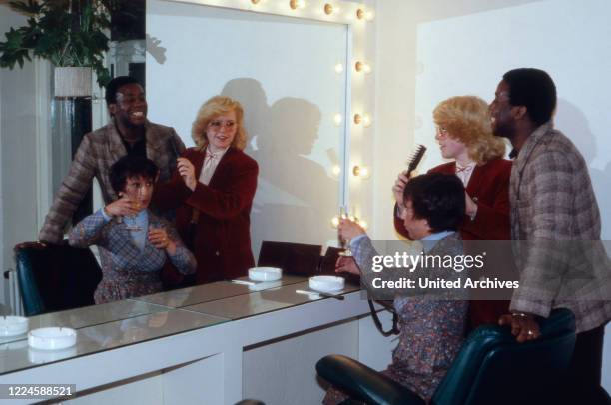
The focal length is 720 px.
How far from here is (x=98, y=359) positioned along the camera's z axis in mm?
1632

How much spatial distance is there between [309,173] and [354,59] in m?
0.66

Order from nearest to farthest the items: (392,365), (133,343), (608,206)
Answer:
(133,343), (392,365), (608,206)

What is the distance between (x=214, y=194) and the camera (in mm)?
2590

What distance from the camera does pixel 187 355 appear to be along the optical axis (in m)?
1.85

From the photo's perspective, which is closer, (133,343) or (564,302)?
(133,343)

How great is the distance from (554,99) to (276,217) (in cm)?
115

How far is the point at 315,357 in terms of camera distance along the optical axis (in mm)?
2707

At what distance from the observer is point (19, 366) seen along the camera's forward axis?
152 cm

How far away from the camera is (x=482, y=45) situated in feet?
10.7

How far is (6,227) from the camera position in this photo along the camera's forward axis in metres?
2.08

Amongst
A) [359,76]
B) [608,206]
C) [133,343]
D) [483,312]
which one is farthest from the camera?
[359,76]

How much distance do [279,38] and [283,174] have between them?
0.55 metres

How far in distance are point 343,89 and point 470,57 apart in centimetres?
60

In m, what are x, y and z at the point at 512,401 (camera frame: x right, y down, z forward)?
(0.45, 0.43, 1.57)

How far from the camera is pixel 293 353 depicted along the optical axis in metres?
2.63

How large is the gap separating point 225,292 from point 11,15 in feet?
3.45

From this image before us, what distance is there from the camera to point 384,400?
5.27 feet

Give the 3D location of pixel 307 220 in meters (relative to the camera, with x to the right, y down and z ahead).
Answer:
(0.01, 0.08, 3.16)

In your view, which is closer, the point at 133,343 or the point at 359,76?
the point at 133,343

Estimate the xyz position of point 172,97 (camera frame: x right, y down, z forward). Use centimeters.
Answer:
(-45, -35, 243)

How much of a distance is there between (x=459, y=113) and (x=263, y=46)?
0.90 m

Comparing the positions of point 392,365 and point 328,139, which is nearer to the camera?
point 392,365
